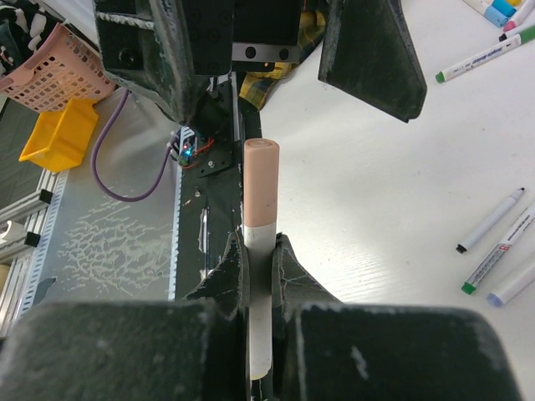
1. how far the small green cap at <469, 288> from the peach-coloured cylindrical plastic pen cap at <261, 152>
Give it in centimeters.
28.1 centimeters
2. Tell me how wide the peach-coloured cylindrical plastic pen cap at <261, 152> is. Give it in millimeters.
11 millimeters
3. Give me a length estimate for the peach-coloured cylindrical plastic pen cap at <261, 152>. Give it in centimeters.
3.1 centimeters
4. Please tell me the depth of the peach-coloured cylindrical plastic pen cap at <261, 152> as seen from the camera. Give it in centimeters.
10.5 centimeters
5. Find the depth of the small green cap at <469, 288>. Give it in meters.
0.294 meters
